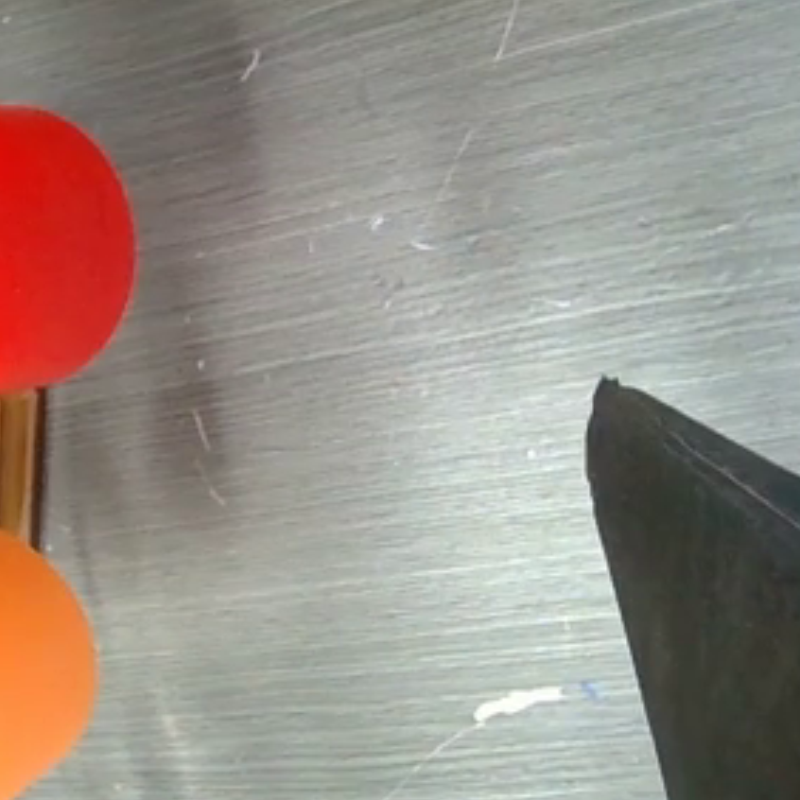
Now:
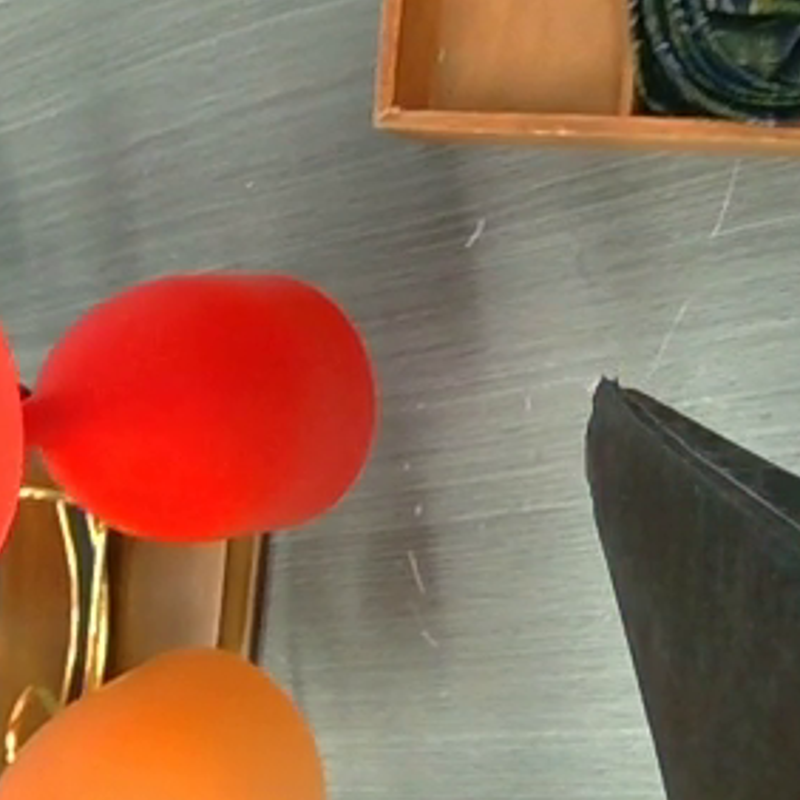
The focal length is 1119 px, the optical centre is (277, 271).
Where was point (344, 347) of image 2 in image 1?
[96, 185]
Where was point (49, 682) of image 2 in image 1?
out of view
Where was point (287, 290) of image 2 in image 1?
[27, 122]
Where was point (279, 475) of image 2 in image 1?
[19, 328]
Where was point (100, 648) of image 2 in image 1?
out of view
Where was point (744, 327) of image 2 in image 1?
[529, 156]
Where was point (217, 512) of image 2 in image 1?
out of view
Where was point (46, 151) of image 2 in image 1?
out of view
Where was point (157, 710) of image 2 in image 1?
out of view
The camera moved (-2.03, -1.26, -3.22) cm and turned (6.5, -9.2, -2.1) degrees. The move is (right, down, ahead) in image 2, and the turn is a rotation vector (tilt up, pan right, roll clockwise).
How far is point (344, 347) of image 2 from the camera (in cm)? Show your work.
Match in image 1: (96, 185)
Lens distortion: small
Corrected for the turn = (96, 185) rotated by (-6.5, 9.2, 2.1) degrees = (278, 309)
Parallax in x = 278 - 344 = -66 px
Pixels from centre = 278 - 277 = 1 px
Depth = (focal length × move right - pixels from centre × move ahead) / parallax = (1119 × (-2.03) - 1 × (-3.22)) / (-66) = (-2271.57 - (-3.22)) / (-66) = -2268.35 / (-66) = 34.4 cm
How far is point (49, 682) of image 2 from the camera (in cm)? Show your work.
Match in image 1: out of view, so can't triangulate
Estimated depth ≈ 50.7 cm
